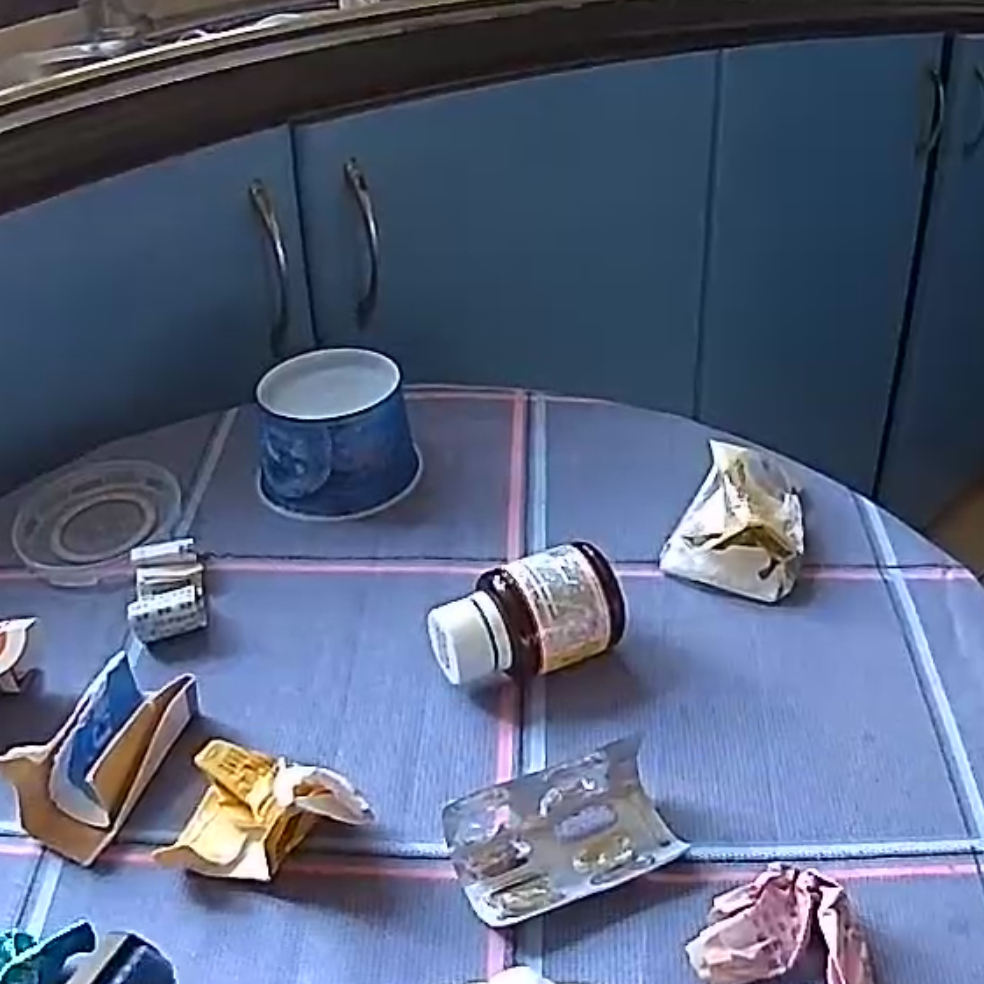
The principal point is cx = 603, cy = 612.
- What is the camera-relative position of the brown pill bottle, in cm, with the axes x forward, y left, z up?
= [40.0, 2.5, 0.5]
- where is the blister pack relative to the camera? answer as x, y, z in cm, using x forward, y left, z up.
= [36.2, 1.4, -7.0]
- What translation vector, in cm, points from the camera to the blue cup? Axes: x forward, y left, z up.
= [48.0, 12.3, 8.6]
